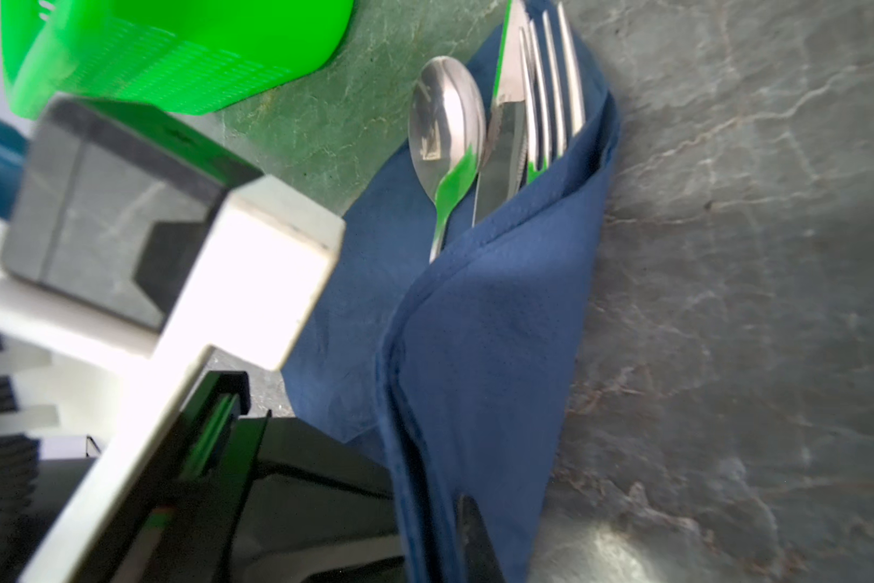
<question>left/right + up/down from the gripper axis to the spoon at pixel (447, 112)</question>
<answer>The sideways and vertical offset from the gripper's axis to the spoon at pixel (447, 112) is 0.1 cm to the right and 8.9 cm up.</answer>
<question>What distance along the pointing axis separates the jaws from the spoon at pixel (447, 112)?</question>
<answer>Something like 7.7 cm.</answer>
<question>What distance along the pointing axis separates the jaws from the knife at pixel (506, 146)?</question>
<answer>Something like 7.3 cm.</answer>
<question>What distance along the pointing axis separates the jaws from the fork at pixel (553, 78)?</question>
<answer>Something like 7.2 cm.</answer>
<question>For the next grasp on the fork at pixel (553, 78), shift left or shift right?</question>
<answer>Right for the fork at pixel (553, 78).</answer>
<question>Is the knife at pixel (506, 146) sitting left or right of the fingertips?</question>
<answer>Right, no doubt.</answer>
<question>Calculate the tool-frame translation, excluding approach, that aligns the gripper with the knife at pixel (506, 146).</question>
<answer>Shift 2.1 cm to the right and 7.9 cm up.</answer>
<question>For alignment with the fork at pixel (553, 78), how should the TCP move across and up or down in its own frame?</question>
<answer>The alignment correction needed for the fork at pixel (553, 78) in the end effector's frame is 3.5 cm to the right and 9.7 cm up.</answer>
